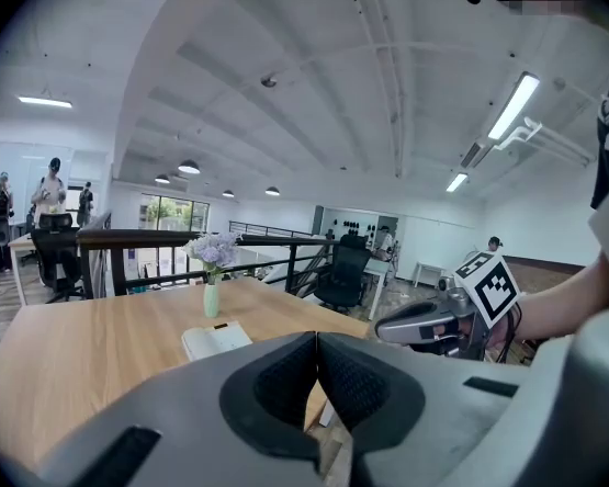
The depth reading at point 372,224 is 5.3 meters.
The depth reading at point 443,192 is 4.2 meters.
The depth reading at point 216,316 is 0.6 meters.
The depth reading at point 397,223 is 4.9 meters.
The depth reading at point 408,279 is 4.5 meters.
